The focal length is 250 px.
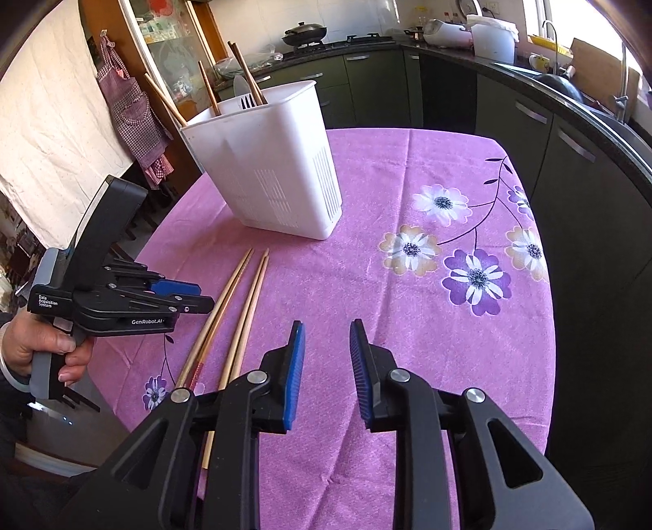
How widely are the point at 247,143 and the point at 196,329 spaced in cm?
19.6

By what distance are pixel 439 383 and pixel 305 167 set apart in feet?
0.664

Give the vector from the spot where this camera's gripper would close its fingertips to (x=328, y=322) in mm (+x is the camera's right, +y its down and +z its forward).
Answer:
(3, 10, 87)

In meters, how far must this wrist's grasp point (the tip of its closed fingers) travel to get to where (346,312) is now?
0.091

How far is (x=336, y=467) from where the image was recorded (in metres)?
0.143

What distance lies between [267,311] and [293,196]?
11.2cm

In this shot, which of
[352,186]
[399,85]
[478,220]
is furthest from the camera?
[399,85]

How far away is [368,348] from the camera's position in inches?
3.77

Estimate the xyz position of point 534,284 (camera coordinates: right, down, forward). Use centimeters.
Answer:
(20.5, 1.5, 18.0)

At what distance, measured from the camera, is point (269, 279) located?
0.849ft

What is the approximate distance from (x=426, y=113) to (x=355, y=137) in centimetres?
120.3

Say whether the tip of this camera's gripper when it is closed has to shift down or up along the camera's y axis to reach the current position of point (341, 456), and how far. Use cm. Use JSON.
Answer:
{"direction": "down", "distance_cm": 10.1}

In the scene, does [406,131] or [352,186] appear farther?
[406,131]

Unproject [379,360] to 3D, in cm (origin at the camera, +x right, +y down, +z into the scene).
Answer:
(2.1, 3.5, 9.1)

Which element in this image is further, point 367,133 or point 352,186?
point 367,133

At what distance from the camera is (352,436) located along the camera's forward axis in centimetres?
15.5

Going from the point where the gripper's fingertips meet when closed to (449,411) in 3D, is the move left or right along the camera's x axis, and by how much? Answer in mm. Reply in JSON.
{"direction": "right", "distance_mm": 41}

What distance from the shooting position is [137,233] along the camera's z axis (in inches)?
75.12

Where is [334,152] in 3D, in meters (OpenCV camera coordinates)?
(0.018, -0.193, 0.385)

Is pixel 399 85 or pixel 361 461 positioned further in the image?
pixel 399 85

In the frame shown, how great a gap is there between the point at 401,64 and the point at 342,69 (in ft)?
1.315

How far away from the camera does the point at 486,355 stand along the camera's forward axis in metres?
0.162

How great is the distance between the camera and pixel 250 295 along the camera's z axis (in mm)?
248

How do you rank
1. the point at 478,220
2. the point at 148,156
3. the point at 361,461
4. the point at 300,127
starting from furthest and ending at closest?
the point at 148,156
the point at 478,220
the point at 300,127
the point at 361,461

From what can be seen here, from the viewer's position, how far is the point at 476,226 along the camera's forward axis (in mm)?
236

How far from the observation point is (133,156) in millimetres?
992

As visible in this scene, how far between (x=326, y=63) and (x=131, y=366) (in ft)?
5.719
